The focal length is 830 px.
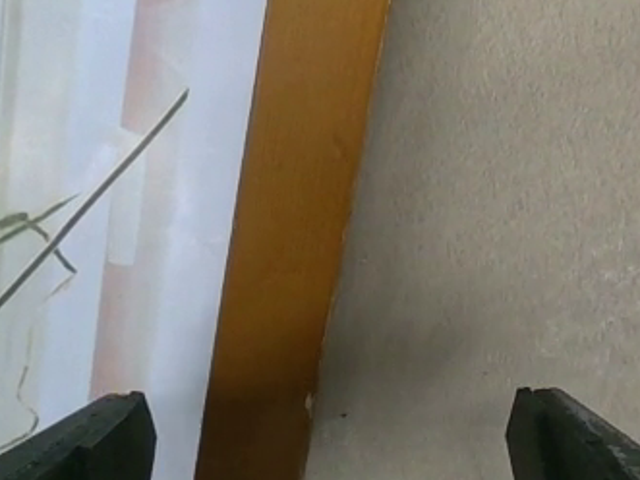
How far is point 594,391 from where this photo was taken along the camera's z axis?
17.4 cm

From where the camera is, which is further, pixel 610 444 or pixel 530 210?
pixel 530 210

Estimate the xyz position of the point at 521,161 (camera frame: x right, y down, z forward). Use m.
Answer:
(0.040, -0.015, 0.164)

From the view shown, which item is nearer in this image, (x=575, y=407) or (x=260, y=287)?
(x=575, y=407)

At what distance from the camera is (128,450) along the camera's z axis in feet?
0.445

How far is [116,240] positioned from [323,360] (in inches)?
1.92

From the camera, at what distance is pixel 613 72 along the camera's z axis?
15.9cm

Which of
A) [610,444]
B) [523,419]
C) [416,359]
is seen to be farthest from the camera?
[416,359]

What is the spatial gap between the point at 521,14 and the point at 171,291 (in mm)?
87

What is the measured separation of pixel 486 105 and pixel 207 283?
0.066 meters

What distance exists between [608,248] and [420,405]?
0.051 m

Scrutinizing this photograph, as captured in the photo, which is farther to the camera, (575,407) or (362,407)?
(362,407)

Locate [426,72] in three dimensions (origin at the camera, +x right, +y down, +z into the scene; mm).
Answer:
(21, -32, 161)

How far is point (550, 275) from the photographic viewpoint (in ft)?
0.554

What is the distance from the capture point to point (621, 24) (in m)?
0.157

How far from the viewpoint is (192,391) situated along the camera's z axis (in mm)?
174

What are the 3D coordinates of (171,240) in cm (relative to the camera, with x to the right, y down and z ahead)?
(-2.9, 0.0, 16.7)

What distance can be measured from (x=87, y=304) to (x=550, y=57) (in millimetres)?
104

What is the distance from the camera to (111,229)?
16.8 cm

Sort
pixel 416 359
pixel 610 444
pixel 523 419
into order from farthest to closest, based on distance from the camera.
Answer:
pixel 416 359, pixel 523 419, pixel 610 444

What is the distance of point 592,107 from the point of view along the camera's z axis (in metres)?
0.160

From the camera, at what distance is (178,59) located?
15.9 centimetres

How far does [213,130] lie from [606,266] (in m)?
0.084
